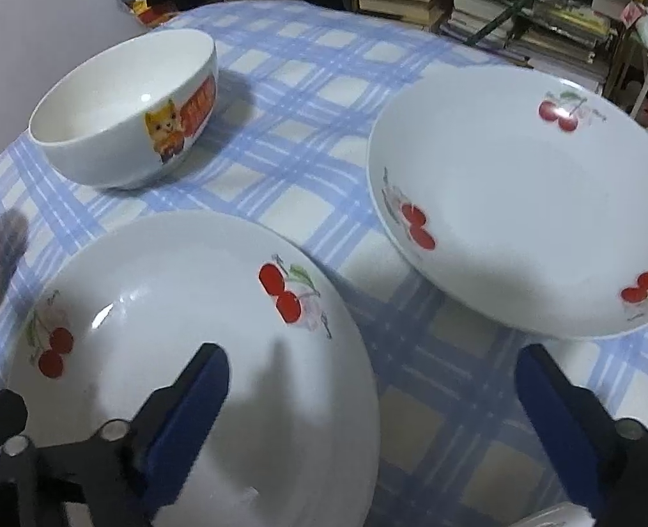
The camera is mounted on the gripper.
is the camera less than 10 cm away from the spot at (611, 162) No.
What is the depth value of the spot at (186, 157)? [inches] Roughly 9.6 in from the viewpoint.
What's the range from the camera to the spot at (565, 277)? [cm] Approximately 16.7 cm.
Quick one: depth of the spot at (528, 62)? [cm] The spot at (528, 62) sits about 73.2 cm away.
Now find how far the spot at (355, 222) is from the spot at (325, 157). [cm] roughly 4.9 cm
